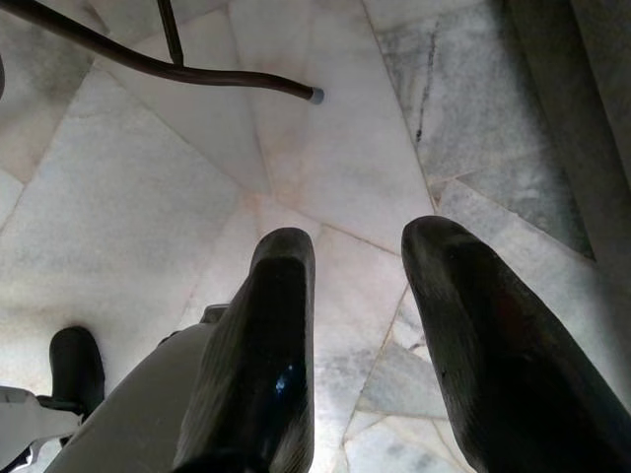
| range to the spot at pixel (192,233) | 65.2 centimeters |
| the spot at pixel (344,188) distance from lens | 67.5 centimeters |
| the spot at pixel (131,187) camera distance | 65.2 centimeters |
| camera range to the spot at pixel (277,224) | 66.2 centimeters |
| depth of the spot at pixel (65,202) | 64.4 centimeters |
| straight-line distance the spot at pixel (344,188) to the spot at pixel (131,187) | 35.3 centimeters |
